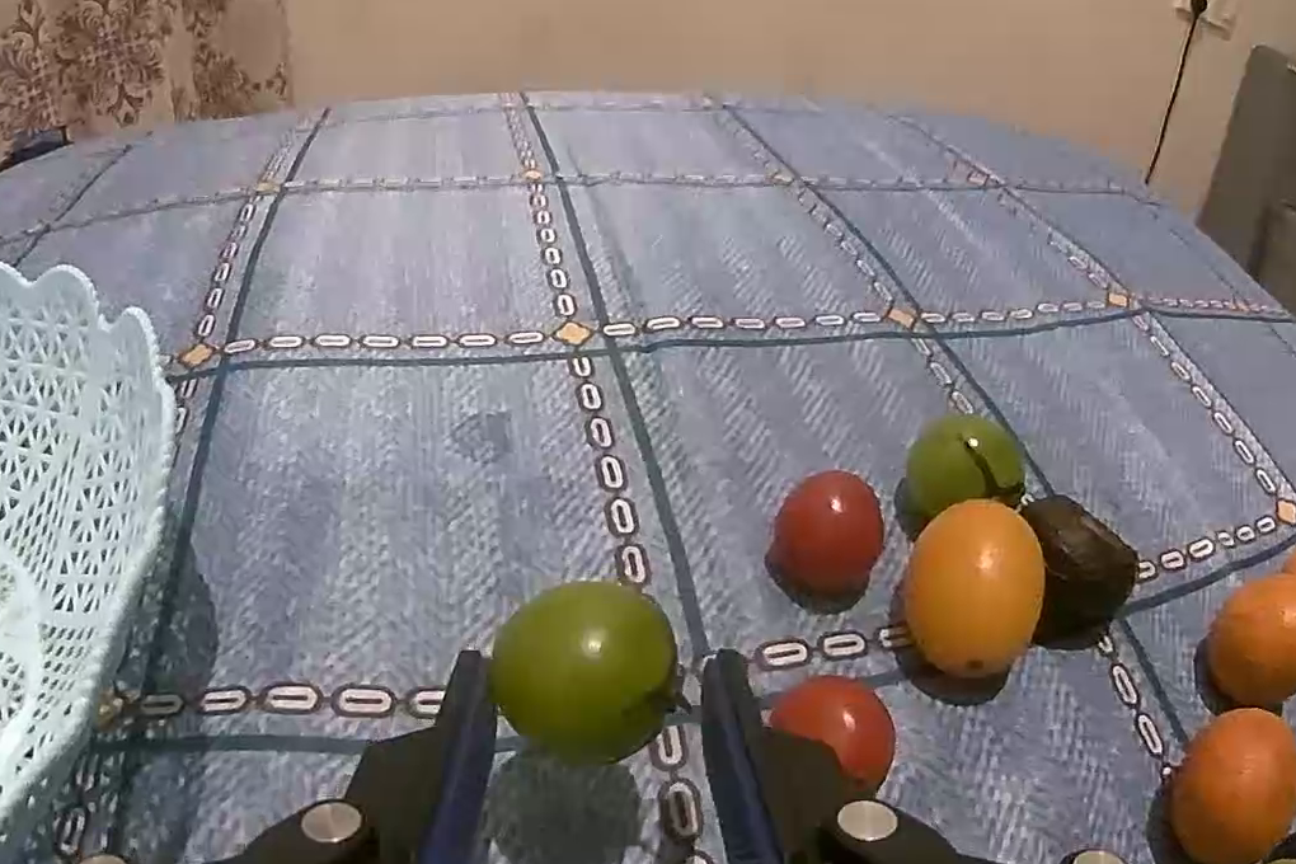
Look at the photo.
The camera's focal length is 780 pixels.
Is the green fruit located at [583, 666] small enough across to fit a 0.5 inches opening? True or false?

false

Figure out whether the blue checked cloth located at [484, 350] or the green fruit located at [583, 666] is nearer the camera.

the green fruit

Work out whether the basket located at [12, 447] or the red tomato located at [837, 712] is the more distant one.

the basket

